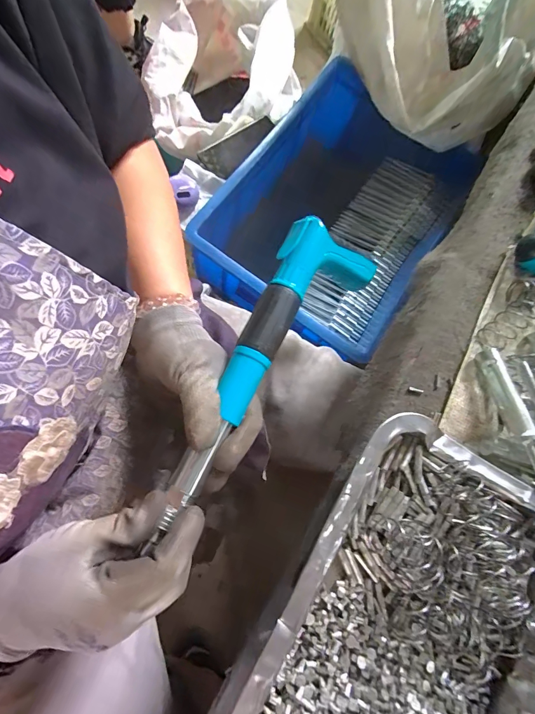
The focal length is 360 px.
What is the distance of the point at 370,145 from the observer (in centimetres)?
59.6

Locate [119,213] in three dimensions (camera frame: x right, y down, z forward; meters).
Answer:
(-0.097, -0.094, 0.233)

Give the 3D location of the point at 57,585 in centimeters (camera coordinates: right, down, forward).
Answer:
(-12.3, 13.4, 20.6)

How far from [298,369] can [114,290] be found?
0.230 m

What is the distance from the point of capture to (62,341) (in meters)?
0.193

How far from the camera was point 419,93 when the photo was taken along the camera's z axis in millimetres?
530

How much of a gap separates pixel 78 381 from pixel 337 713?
0.865 ft

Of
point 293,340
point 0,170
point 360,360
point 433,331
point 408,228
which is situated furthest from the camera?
point 408,228

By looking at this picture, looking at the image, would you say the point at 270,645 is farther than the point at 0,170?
Yes

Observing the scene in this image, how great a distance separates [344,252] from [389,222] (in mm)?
318

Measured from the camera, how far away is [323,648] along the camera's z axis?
9.36 inches

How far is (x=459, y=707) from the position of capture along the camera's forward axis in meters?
0.242

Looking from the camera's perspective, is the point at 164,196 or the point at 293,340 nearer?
the point at 164,196

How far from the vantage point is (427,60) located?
500mm

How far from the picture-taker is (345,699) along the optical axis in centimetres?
23.2

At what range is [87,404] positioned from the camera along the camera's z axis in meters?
0.221

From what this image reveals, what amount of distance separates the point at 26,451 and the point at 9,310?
7.7 cm

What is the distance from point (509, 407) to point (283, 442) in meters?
0.223

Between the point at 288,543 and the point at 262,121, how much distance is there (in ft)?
2.743

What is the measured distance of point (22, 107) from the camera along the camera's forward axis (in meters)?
0.170

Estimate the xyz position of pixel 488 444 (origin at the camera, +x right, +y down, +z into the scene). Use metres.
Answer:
(0.175, 0.069, 0.289)

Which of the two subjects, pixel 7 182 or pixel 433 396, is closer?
pixel 7 182

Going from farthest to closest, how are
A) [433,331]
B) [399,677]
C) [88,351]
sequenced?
[433,331] → [399,677] → [88,351]
